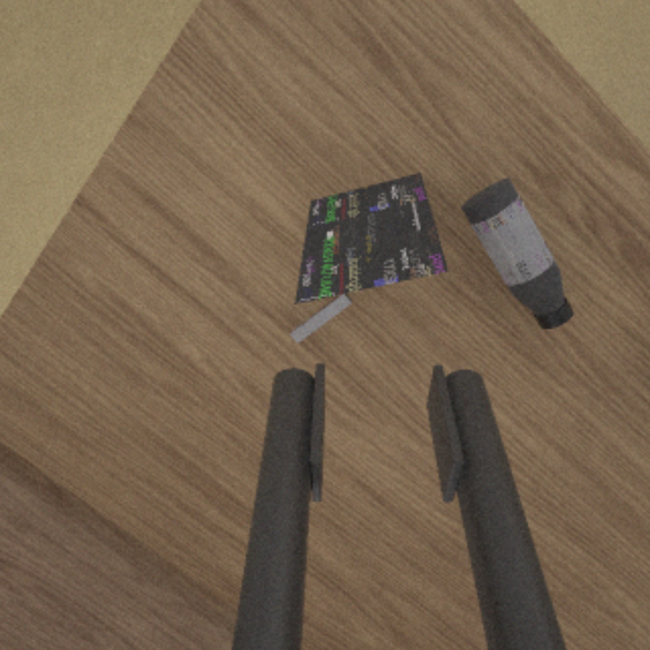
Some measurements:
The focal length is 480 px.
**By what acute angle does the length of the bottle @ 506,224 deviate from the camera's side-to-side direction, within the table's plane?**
55°

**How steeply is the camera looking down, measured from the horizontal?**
68°

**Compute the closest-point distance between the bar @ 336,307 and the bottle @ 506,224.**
12cm

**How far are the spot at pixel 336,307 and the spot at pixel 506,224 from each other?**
16cm

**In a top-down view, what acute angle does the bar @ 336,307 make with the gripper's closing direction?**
40°

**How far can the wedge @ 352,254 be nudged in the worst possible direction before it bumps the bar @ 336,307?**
4cm

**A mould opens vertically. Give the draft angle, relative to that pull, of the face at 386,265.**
19°

